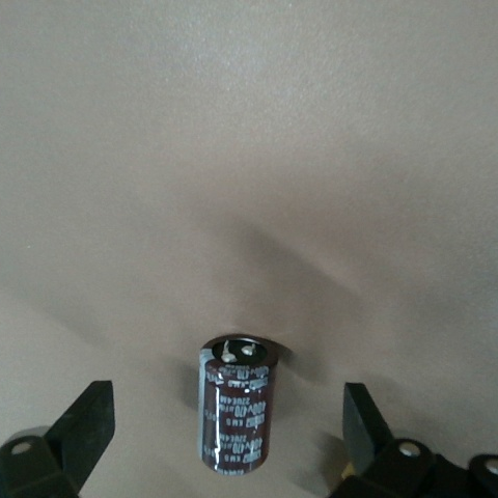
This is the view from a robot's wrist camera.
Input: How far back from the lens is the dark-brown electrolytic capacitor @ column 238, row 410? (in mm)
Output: 145
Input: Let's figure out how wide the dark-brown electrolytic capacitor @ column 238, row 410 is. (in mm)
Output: 28
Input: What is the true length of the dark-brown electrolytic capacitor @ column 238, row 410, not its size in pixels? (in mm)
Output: 53
